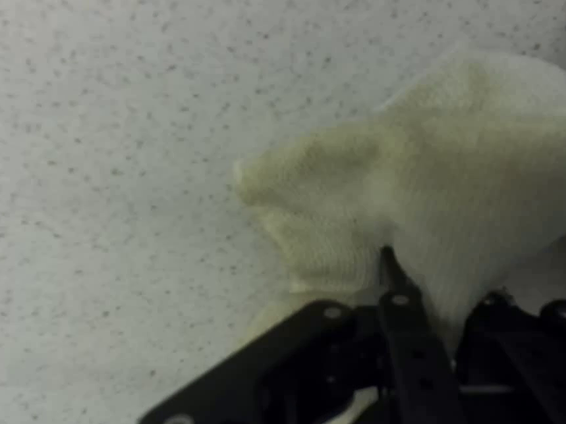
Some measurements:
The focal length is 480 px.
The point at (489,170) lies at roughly 13 centimeters from the camera.
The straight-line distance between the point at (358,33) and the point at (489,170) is 6 centimeters.
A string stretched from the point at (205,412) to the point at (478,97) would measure 12 centimeters.
